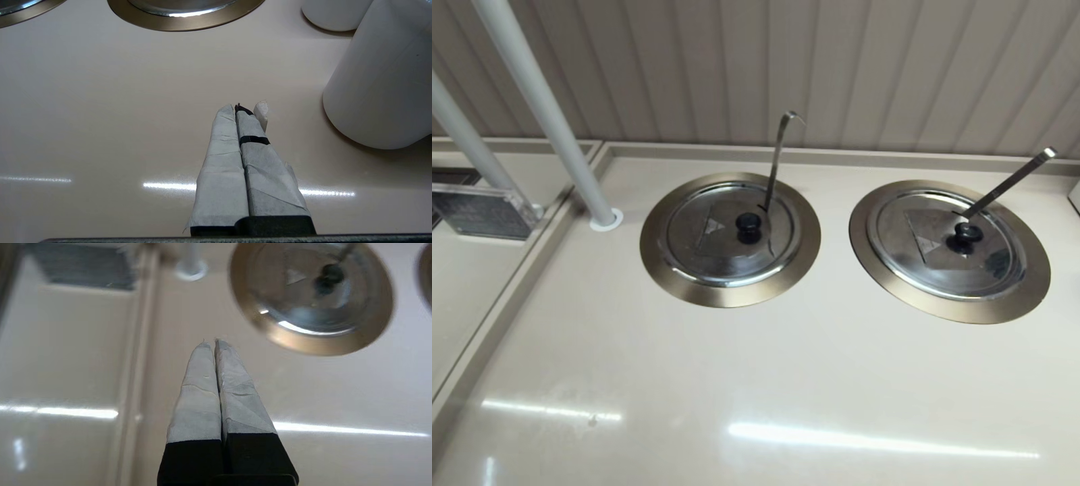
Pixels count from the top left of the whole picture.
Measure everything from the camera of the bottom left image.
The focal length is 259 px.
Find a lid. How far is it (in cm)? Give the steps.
Position in the image: (304, 305)
Opposite edges: (230, 287), (392, 287)
Span in the image = 392 - 230 = 162 px
Real span ≈ 31.7 cm
Depth = focal length · real span / span in the image = 259 · 31.7 / 162 = 50.7 cm
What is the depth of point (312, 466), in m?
0.369
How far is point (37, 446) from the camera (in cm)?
35.5
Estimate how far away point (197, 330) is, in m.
0.438
